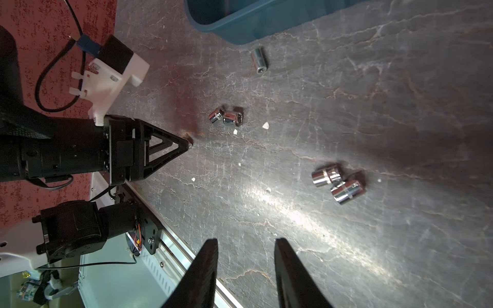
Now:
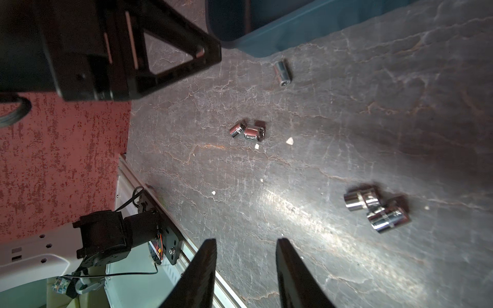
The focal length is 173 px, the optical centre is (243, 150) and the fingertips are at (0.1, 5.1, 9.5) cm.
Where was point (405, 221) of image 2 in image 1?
[361, 192]
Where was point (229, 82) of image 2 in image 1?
[209, 69]
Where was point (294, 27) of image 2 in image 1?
[268, 14]
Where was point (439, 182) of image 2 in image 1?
[389, 157]
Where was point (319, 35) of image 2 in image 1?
[292, 24]
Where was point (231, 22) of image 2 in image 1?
[211, 5]
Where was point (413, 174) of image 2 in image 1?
[369, 151]
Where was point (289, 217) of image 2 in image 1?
[264, 197]
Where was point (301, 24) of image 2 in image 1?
[275, 11]
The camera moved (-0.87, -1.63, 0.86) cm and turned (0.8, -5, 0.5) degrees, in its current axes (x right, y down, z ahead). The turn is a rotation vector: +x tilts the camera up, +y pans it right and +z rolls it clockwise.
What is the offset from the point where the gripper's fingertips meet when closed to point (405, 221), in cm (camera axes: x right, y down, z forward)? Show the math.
In image 1: (361, 192)
Lens distortion: small
Corrected for the turn = (361, 192) rotated by (-0.8, 5, -0.5) degrees = (385, 196)
Shift in y = 196 - 221 = -25 px
Pixels from centre = 196 - 150 = 46 px
Depth = (focal length * move down - pixels from centre * move ahead) / shift = (173 * (-1.63) - 46 * 0.86) / (-25) = (-281.99 - 39.56) / (-25) = -321.55 / (-25) = 12.9 cm
Right of the camera ≈ 12.1 cm
Down from the camera ≈ 4.9 cm
Offset = (right, down, depth) - fingertips = (12.1, 4.9, 12.9) - (0.1, 5.1, 9.5) = (12.0, -0.2, 3.4) cm
Would the fingertips close on that exact spot? no
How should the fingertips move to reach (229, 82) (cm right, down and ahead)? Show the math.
In image 1: (209, 69)
Lens distortion: small
Corrected for the turn = (209, 69) rotated by (-0.8, 5, -0.5) degrees = (224, 73)
Shift in y = 73 - 82 = -9 px, too small to triangulate
Depth by eye ≈ 26.9 cm
Right of the camera ≈ -2.0 cm
Down from the camera ≈ -9.9 cm
Offset = (right, down, depth) - fingertips = (-2.0, -9.9, 26.9) - (0.1, 5.1, 9.5) = (-2.1, -15.0, 17.4) cm
Would the fingertips close on that exact spot? no
